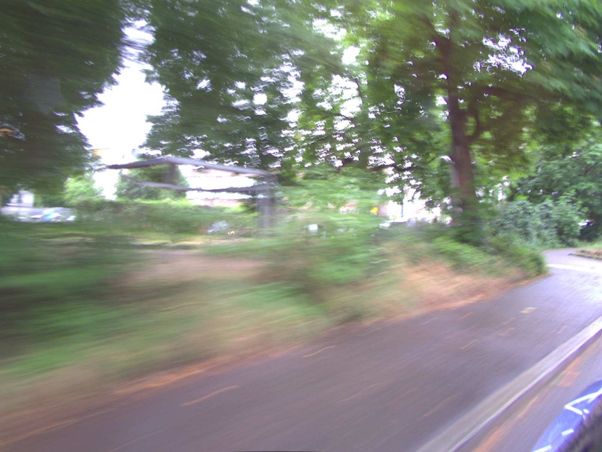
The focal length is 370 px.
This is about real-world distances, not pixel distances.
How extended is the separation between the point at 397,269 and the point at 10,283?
5865mm

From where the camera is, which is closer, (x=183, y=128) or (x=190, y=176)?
(x=183, y=128)

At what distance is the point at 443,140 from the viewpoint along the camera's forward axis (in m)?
20.3

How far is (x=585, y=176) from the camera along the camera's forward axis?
23.8m

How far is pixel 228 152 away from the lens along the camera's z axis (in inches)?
608

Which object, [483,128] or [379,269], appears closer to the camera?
[379,269]

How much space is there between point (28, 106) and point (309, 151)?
1970cm

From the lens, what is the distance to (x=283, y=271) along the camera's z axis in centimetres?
596

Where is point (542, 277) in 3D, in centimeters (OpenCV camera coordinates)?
(657, 134, 1065)

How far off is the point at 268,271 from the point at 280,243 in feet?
2.25

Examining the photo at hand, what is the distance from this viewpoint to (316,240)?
16.8 feet

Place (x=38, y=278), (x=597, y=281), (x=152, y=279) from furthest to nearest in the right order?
(x=597, y=281) > (x=152, y=279) > (x=38, y=278)

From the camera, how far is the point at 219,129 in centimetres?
443

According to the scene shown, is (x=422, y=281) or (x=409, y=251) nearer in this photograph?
(x=422, y=281)

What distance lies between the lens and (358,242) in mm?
5781

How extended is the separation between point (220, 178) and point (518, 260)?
45.1 metres

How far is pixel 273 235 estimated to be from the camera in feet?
16.9

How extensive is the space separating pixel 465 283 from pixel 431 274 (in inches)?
27.1

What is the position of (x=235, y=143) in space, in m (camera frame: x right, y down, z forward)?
(-2.74, -3.31, 15.41)

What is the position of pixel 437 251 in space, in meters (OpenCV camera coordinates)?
(3.15, 0.57, 8.87)

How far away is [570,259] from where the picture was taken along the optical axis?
1652 centimetres

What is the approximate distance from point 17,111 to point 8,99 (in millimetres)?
595

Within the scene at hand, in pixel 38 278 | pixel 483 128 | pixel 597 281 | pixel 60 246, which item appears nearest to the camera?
pixel 38 278
